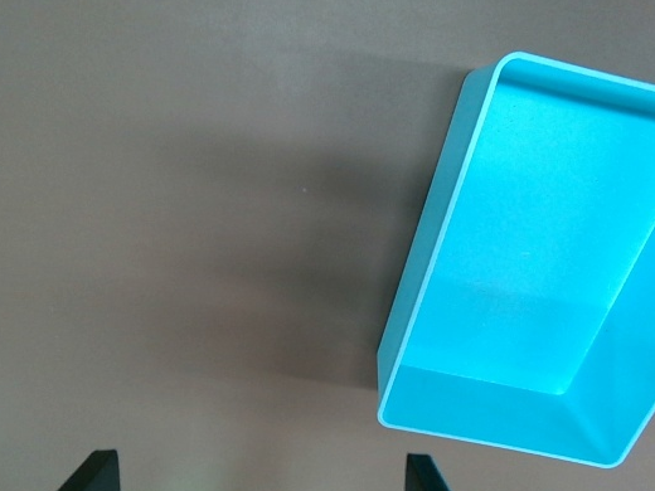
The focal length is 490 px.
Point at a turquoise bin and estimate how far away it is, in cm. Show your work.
Pixel: (428, 275)
Edge pixels: (513, 449), (604, 73)
Size in pixels = sqrt((604 - 513)^2 + (449 - 73)^2) = 387 px
Physical size ≈ 32.3 cm
Distance from the camera = focal length * physical size / size in pixels = 490 * 32.3 / 387 = 40.9 cm
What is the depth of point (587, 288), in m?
0.492
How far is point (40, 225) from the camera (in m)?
0.486
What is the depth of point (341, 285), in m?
0.501
